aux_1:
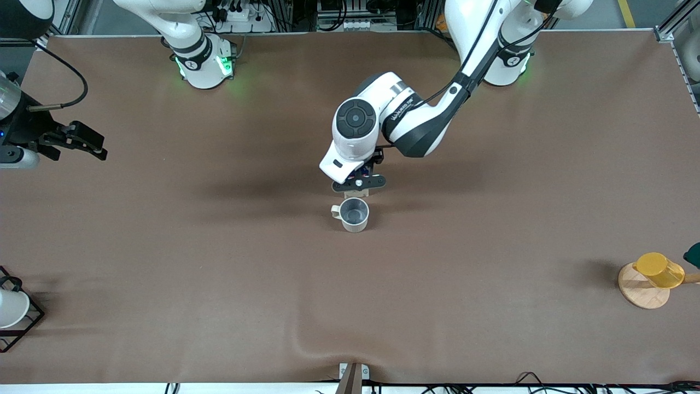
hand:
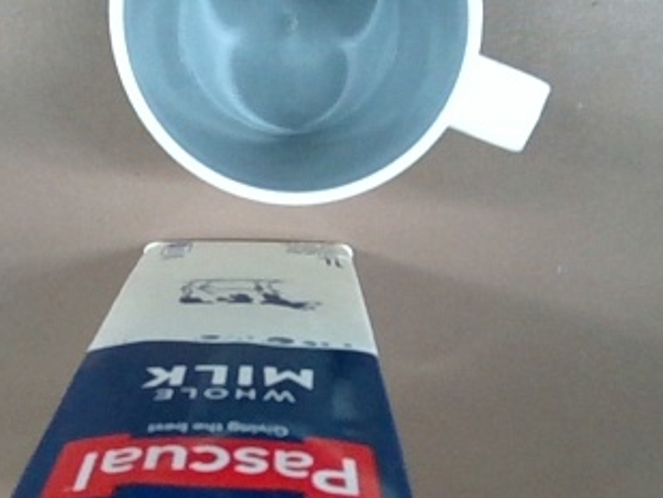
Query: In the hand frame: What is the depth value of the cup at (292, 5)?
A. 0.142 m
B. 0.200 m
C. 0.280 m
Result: C.
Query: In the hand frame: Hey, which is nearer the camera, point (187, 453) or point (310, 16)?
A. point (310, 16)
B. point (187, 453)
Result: B.
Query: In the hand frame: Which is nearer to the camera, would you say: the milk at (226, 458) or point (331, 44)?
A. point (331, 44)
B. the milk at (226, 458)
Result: B.
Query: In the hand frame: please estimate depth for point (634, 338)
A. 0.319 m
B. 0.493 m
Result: A.
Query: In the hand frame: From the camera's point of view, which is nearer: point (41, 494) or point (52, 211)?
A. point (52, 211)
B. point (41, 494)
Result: B.
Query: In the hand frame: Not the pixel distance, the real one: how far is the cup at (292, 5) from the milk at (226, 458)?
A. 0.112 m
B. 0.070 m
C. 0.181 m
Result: C.
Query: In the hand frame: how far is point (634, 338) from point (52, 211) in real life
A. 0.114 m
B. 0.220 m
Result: B.
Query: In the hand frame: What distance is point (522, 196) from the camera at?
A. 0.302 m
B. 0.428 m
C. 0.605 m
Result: A.
